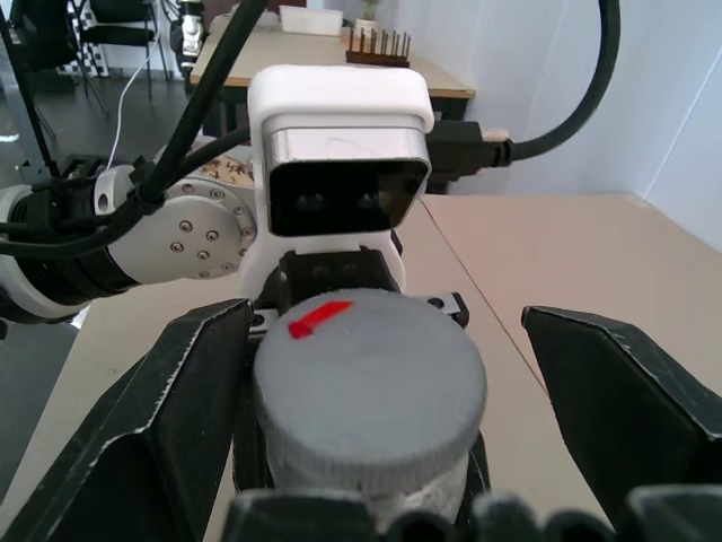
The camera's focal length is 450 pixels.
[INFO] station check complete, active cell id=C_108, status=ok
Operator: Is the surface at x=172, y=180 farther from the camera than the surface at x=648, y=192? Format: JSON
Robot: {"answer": false}
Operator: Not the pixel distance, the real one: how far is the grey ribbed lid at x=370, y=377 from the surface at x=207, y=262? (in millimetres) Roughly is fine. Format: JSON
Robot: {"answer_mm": 162}
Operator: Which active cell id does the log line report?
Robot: The log line reports the active cell id as C_108.
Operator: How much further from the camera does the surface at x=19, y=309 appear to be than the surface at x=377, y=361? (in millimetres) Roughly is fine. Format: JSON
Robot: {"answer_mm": 148}
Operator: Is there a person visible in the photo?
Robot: No, nobody is visible.
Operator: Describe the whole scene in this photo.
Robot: A container with a round grey lid sits close to the camera, between dark gripper jaws. Behind it is a white robot arm with a camera unit and black cables, beside a pale wooden table. Further back are another table, some dark chairs and a white wall.
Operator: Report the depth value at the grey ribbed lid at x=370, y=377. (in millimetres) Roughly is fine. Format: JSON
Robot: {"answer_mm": 85}
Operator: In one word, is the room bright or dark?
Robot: Bright
